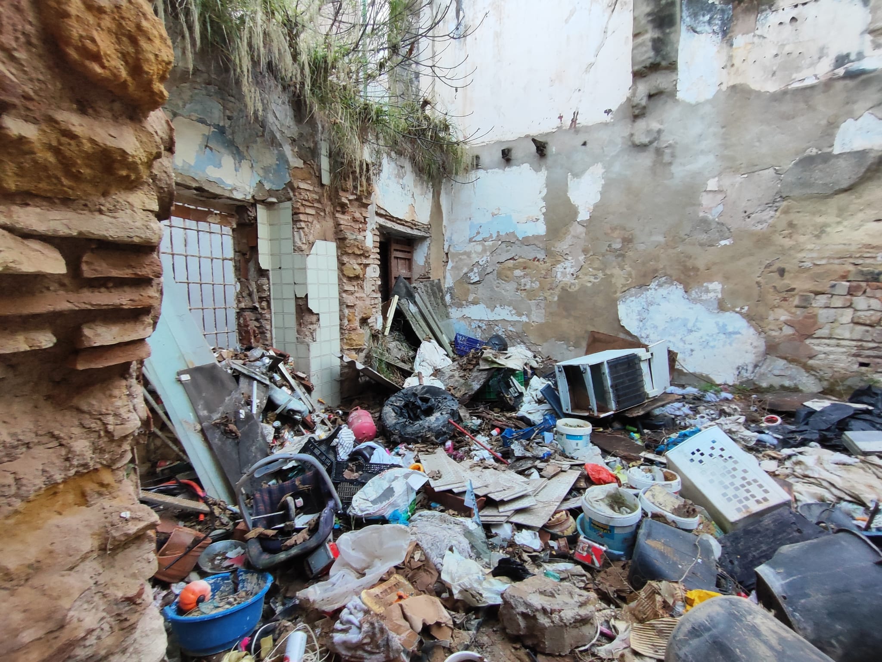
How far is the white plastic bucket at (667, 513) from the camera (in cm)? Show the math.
Endpoints: (640, 490), (697, 527)
True size ~ 41.6 cm
Apparent size = sqrt((697 - 640)**2 + (527 - 490)**2) = 68 px
Focal length ~ 410 px
Distance = focal length * true size / apparent size = 410 * 41.6 / 68 = 250.8 cm
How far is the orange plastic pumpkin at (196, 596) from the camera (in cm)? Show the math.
Endpoints: (178, 606), (210, 587)
True size ~ 18.1 cm
Apparent size = sqrt((210 - 178)**2 + (606 - 587)**2) = 37 px
Distance = focal length * true size / apparent size = 410 * 18.1 / 37 = 200.6 cm
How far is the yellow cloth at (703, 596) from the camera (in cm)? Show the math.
Endpoints: (685, 609), (720, 593)
True size ~ 19.4 cm
Apparent size = sqrt((720 - 685)**2 + (609 - 593)**2) = 38 px
Distance = focal length * true size / apparent size = 410 * 19.4 / 38 = 209.3 cm
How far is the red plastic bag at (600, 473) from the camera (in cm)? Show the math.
Endpoints: (585, 464), (619, 483)
True size ~ 33.0 cm
Apparent size = sqrt((619 - 585)**2 + (483 - 464)**2) = 39 px
Distance = focal length * true size / apparent size = 410 * 33.0 / 39 = 346.9 cm
